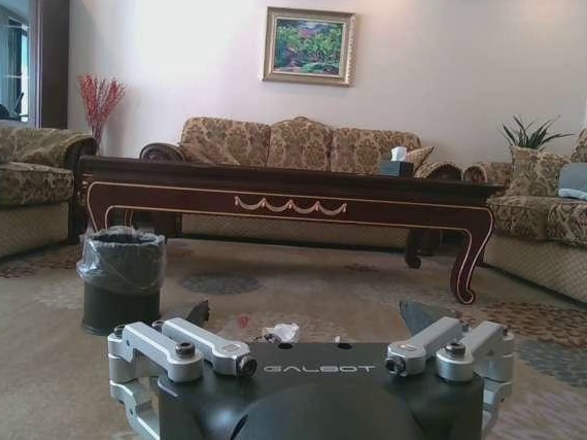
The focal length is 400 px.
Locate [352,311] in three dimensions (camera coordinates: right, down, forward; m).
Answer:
(0.218, 0.338, 1.495)

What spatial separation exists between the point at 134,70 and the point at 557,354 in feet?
12.294

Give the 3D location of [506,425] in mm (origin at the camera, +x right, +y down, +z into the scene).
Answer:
(428, 413, 817)

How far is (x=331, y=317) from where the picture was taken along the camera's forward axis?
141.2 centimetres

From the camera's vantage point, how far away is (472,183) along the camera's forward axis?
1568mm

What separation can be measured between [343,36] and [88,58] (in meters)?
2.340

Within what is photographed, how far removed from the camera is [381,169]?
6.396 feet

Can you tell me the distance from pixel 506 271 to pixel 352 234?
3.149 ft

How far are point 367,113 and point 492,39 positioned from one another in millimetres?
1317

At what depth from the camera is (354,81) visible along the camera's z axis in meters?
3.667

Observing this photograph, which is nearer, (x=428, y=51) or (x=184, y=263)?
(x=184, y=263)

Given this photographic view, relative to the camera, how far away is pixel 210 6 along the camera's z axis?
3.585 meters

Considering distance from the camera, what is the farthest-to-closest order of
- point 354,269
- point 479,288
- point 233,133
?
point 233,133
point 354,269
point 479,288

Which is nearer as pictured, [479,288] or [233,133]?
[479,288]

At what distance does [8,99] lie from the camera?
331.9cm

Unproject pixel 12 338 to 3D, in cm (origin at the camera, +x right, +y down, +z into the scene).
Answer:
(-74.7, 31.6, 105.4)

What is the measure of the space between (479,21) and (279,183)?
3.131 m

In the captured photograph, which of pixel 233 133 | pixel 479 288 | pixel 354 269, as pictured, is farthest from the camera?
pixel 233 133

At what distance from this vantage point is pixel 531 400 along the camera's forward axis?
0.934 m

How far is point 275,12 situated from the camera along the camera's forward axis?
3585 millimetres

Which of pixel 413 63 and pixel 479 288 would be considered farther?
pixel 413 63

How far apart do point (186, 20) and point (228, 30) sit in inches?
15.15

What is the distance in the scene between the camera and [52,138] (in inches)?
87.75
